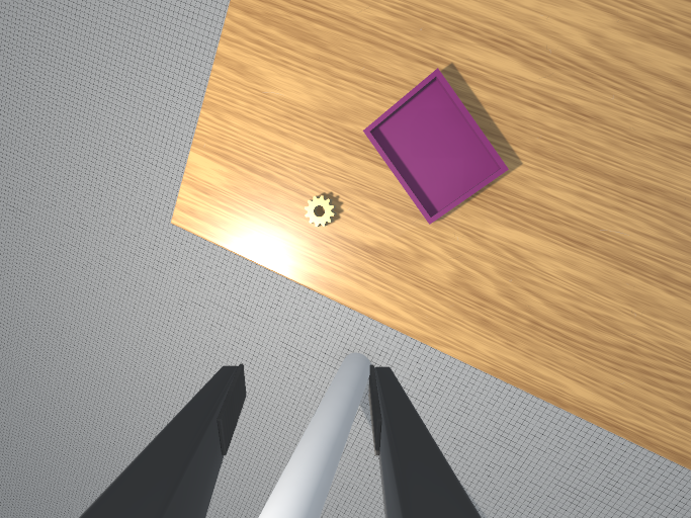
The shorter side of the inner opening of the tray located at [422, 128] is 6.7 centimetres.
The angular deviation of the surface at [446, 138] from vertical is 90°.
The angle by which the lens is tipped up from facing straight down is 16°.
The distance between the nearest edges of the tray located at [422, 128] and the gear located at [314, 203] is 6.0 centimetres.
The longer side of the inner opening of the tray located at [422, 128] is 9.1 centimetres.
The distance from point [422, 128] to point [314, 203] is 11.5 centimetres.
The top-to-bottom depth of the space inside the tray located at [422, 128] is 0.9 centimetres.
